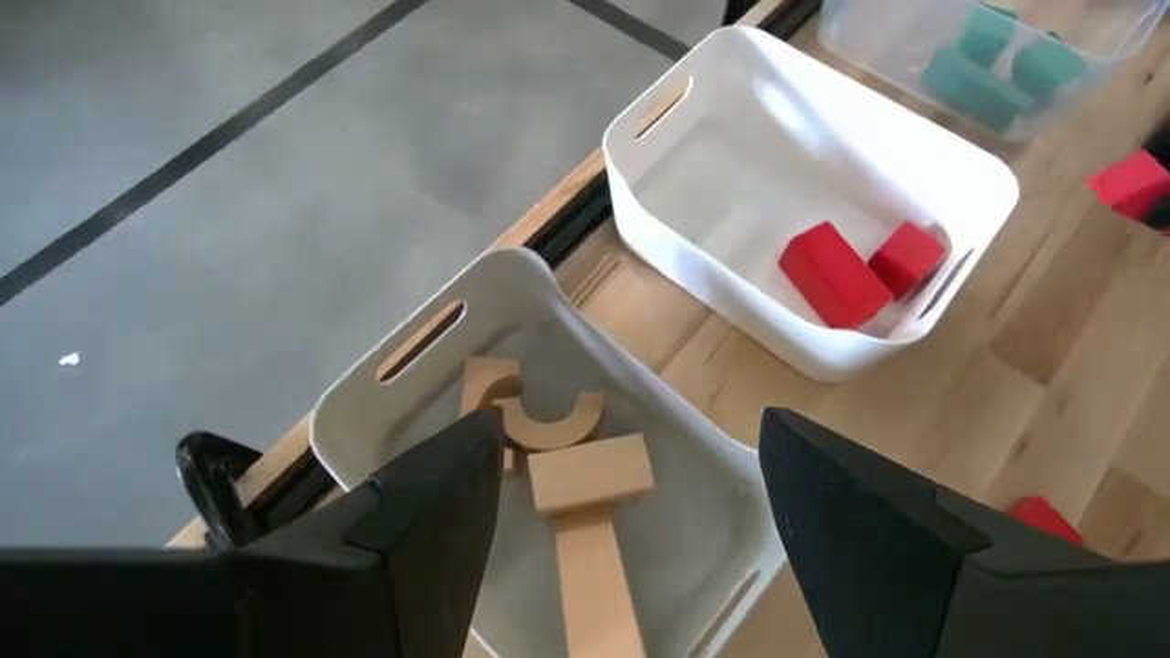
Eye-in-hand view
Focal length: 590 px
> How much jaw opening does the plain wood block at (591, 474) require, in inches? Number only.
1.2
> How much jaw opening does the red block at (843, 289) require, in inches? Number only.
1.5
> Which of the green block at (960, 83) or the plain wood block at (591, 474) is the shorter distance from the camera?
plain wood block
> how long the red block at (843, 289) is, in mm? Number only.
65
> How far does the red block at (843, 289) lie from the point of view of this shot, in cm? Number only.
34.6
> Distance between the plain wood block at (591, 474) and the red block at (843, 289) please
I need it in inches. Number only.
7.2
